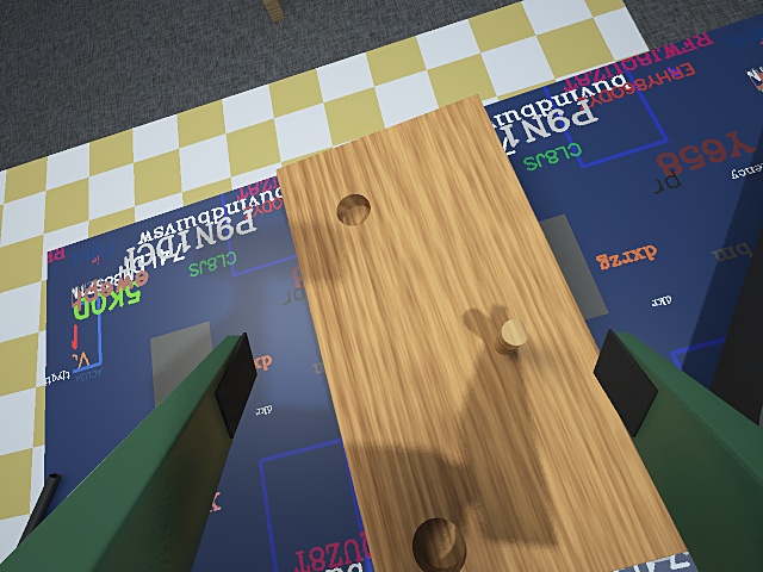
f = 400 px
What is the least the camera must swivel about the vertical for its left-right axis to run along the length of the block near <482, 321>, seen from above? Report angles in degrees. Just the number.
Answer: 73
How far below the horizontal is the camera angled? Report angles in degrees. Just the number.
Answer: 71
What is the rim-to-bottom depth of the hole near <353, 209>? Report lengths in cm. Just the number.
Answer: 1.3
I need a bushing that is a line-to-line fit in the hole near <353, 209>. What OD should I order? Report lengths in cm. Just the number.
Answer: 1.8
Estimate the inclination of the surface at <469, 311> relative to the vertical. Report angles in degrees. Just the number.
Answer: 90
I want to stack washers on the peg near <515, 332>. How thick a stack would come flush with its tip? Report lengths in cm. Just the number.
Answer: 3.3
